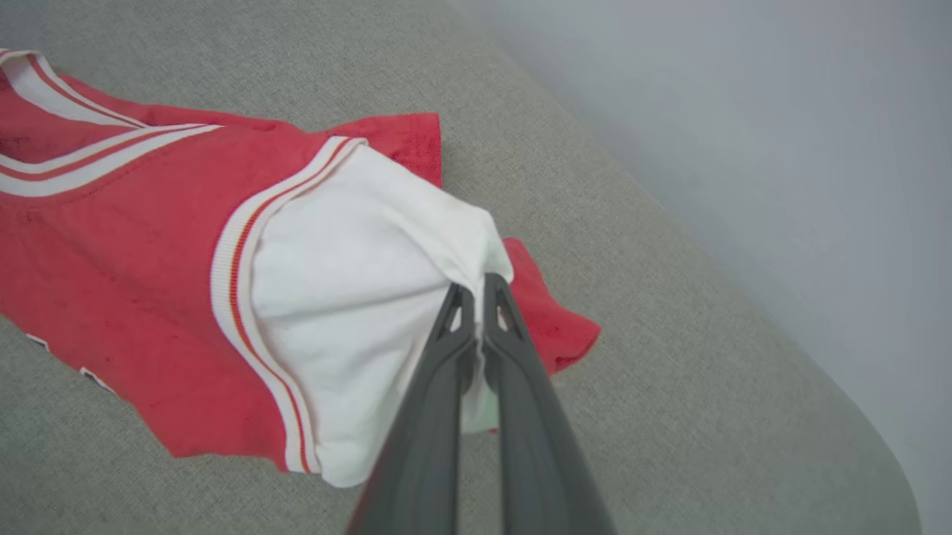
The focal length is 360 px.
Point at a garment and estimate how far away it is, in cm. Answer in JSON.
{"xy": [146, 188], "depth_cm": 15.0}
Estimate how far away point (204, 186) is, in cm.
14.8
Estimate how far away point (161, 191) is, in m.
0.15
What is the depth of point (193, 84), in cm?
21.6
